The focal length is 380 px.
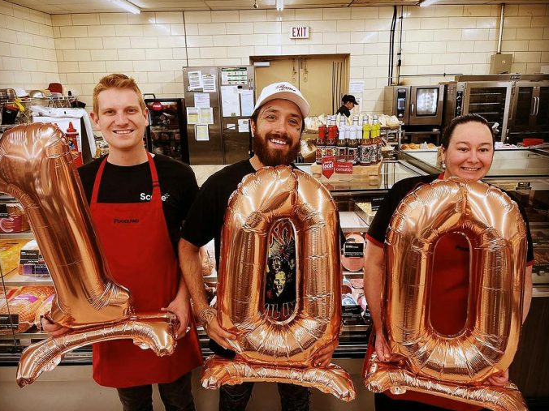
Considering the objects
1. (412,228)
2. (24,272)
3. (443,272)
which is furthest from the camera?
(24,272)

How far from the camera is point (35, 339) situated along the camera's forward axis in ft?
6.13

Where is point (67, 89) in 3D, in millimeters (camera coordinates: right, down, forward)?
(-3736, -2090, 6893)

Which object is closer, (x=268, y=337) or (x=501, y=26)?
(x=268, y=337)

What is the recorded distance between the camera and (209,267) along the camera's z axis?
1.88 m

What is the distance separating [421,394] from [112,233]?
119cm

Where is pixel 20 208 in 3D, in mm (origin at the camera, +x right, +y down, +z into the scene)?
(-1244, 16, 1873)

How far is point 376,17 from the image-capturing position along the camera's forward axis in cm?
662

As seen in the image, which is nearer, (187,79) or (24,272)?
(24,272)

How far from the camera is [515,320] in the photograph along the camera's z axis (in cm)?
96

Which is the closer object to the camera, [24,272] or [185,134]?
[24,272]

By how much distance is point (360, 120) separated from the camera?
7.01 ft

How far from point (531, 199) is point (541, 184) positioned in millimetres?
142

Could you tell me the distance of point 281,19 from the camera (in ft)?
21.6

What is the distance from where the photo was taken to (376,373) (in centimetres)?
104

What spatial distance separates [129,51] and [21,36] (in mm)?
1585

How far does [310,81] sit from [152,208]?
6.22 metres

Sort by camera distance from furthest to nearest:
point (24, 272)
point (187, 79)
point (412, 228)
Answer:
point (187, 79)
point (24, 272)
point (412, 228)

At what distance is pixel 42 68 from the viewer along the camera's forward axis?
644 centimetres

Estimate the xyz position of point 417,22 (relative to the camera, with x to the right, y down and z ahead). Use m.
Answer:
(2.47, -3.17, 6.66)

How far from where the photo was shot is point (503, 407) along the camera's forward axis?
0.98m

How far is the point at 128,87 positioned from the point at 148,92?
20.0ft

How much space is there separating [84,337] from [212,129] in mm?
5533
